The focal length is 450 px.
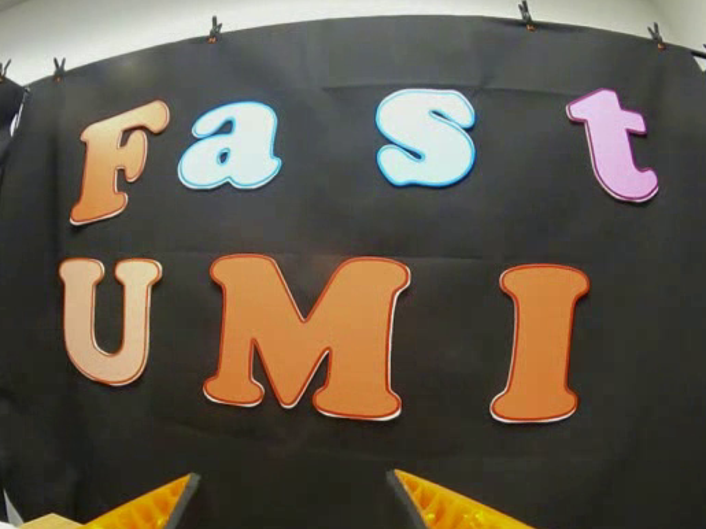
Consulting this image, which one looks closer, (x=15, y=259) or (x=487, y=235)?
(x=487, y=235)

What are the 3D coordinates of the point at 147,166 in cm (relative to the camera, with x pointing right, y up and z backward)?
(-45.0, 25.5, -88.5)

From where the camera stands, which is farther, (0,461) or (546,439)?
(0,461)

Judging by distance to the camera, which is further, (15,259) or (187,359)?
(15,259)

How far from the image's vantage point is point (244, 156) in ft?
2.771

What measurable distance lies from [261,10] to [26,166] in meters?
0.831

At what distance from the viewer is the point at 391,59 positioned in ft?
2.814

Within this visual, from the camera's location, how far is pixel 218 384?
0.764 m

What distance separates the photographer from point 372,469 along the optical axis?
69.6cm

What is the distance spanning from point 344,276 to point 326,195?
6.91 inches

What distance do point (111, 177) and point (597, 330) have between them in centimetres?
107.1

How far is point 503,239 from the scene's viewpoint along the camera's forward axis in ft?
2.450

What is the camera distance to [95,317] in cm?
84.0

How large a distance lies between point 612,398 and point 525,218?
40.1 cm

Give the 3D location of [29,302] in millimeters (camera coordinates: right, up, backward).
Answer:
(-803, -101, -883)

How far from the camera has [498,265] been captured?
0.738 meters

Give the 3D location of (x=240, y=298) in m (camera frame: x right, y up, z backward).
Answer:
(-0.205, -0.070, -0.786)

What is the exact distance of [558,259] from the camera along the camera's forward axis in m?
0.727

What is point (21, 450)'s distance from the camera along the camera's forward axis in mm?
833

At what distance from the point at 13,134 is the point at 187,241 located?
2.697ft

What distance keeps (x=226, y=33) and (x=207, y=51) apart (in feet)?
0.251
